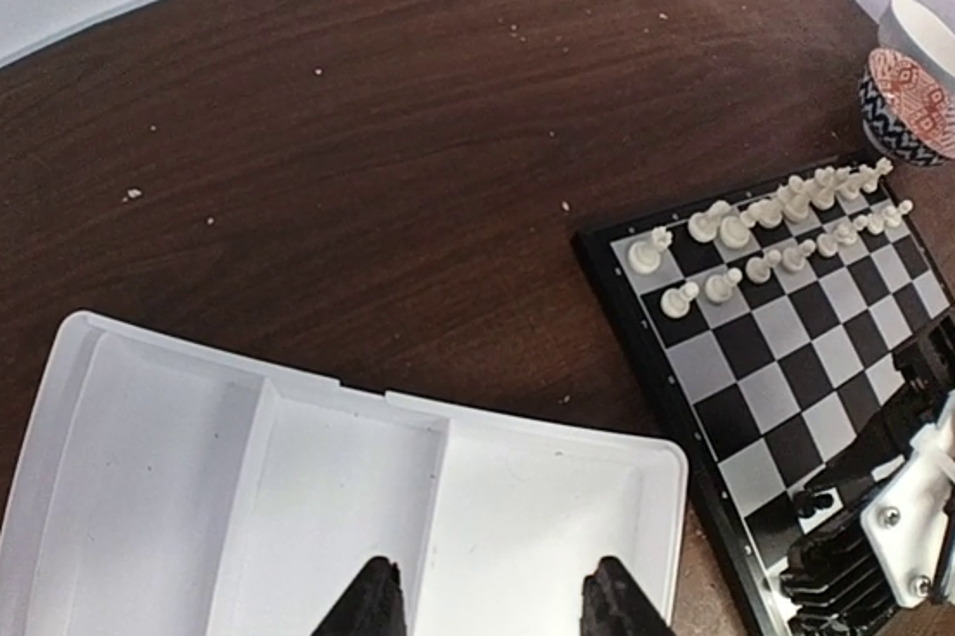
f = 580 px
**How much space is there between your fingertips and the tray at column 127, row 457? Tell me briefly.**
About 8.7 in straight-line.

